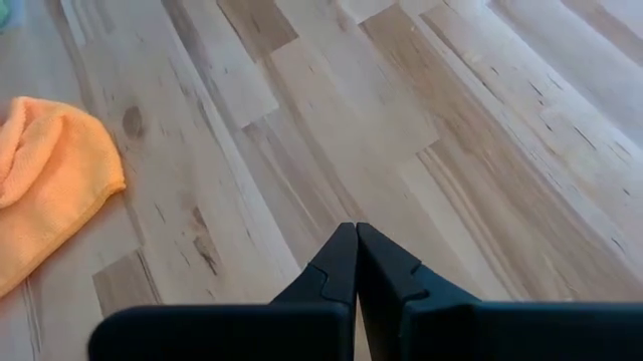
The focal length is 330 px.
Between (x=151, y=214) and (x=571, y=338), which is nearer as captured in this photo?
(x=571, y=338)

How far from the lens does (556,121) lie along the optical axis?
8.55 inches

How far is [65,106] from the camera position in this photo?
261 mm

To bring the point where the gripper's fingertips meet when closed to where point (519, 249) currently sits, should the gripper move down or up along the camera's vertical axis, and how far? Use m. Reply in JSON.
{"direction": "down", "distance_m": 0.023}

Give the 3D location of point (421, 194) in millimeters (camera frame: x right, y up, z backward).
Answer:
(62, -8, -215)

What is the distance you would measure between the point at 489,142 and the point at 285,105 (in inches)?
5.84

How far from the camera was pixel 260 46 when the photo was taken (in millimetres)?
272

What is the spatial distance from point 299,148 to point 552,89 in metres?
0.181

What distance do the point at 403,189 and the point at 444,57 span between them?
0.109 meters

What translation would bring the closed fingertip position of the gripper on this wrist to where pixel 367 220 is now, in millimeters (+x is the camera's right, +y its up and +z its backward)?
(15, -7, -105)

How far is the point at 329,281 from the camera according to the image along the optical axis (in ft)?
0.217

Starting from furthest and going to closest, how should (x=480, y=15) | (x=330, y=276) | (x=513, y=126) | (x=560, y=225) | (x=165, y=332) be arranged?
1. (x=480, y=15)
2. (x=513, y=126)
3. (x=560, y=225)
4. (x=330, y=276)
5. (x=165, y=332)

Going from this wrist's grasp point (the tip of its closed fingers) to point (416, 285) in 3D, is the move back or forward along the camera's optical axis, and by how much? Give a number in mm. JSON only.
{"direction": "back", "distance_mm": 44}

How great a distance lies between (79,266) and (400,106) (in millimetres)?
258

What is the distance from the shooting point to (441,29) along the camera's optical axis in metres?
0.252

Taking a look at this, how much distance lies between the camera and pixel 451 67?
0.241 meters

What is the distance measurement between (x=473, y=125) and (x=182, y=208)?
21.4cm

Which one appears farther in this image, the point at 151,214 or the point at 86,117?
the point at 86,117

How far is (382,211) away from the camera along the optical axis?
21.5cm

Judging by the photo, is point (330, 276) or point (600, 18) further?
point (600, 18)

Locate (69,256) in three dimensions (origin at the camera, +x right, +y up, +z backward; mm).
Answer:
(-188, -55, -235)

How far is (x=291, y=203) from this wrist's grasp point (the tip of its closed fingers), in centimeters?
12.1

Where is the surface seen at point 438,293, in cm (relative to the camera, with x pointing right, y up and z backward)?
(2.1, -2.1, -6.1)

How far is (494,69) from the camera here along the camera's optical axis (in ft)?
0.772

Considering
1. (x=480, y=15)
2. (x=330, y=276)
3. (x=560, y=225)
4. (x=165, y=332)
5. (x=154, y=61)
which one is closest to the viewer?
(x=165, y=332)

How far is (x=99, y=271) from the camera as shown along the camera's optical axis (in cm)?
22.8

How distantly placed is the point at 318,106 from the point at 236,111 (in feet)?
0.214
